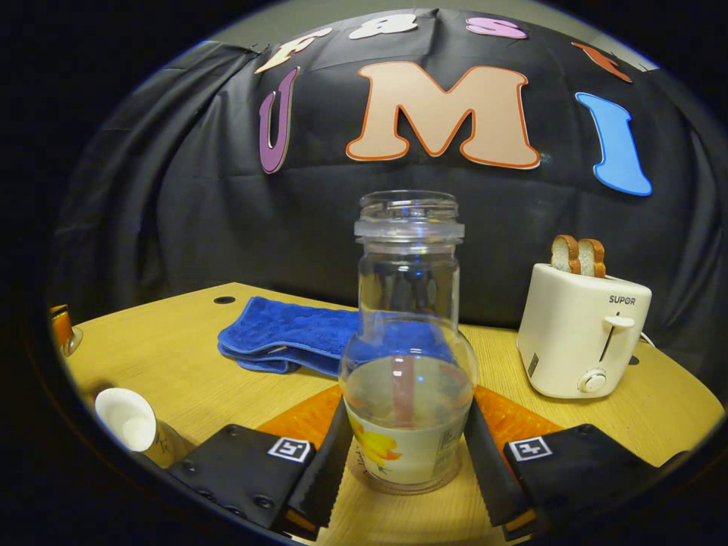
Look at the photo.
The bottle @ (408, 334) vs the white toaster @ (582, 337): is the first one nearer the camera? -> Yes.
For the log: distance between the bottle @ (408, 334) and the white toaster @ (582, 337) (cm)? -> 20.6 cm.
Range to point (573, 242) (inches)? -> 8.4 in.
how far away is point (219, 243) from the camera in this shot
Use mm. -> 685 mm.
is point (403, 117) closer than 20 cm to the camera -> No.
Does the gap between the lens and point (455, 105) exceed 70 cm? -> No.
